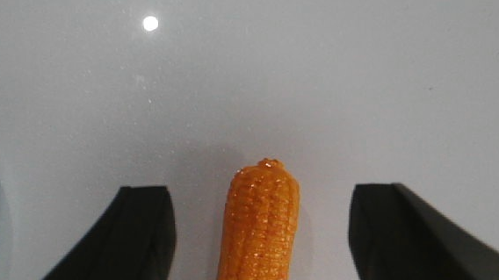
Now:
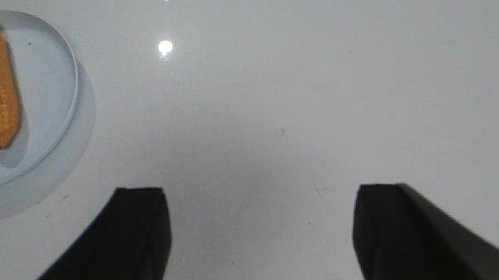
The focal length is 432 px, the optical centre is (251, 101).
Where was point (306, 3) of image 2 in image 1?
[330, 111]
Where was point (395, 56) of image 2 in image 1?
[453, 208]
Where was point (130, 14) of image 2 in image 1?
[78, 105]
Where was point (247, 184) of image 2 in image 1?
out of view
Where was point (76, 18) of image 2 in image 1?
out of view
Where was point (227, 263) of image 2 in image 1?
out of view
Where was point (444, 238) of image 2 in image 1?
on the gripper
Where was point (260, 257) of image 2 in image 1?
out of view
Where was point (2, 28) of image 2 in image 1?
out of view
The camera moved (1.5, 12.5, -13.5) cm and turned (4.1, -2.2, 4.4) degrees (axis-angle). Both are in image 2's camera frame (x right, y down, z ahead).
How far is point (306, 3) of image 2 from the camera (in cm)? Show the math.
In image 1: (330, 111)
Lens distortion: small
Corrected for the turn = (330, 111) rotated by (-4.1, 2.2, -4.4) degrees = (349, 135)
Parallax in y = 135 - 3 = 132 px
Pixels from centre = 135 - 101 = 34 px
Depth = (focal length · move down - pixels from centre · move ahead) / parallax = (432 · 12.5 - 34 · (-13.5)) / 132 = (5400 - (-459)) / 132 = 5859 / 132 = 44.4 cm
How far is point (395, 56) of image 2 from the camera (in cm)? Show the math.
In image 1: (453, 208)
Lens distortion: small
Corrected for the turn = (453, 208) rotated by (-4.1, 2.2, -4.4) degrees = (487, 227)
Parallax in y = 227 - 56 = 171 px
Pixels from centre = 227 - 101 = 126 px
Depth = (focal length · move down - pixels from centre · move ahead) / parallax = (432 · 12.5 - 126 · (-13.5)) / 171 = (5400 - (-1701)) / 171 = 7101 / 171 = 41.5 cm
